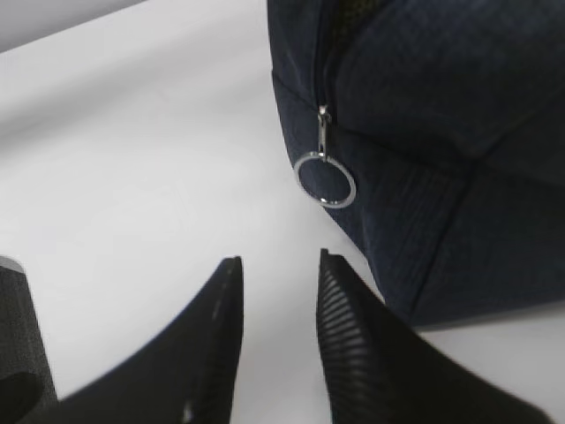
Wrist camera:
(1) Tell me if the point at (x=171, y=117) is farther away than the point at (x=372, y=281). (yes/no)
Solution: yes
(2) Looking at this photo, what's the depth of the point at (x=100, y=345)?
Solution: 22.9cm
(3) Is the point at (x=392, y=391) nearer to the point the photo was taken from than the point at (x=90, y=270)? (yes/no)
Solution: yes
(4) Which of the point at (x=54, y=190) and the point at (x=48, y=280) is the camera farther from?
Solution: the point at (x=54, y=190)
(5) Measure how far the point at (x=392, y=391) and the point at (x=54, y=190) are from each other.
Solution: 34.8cm
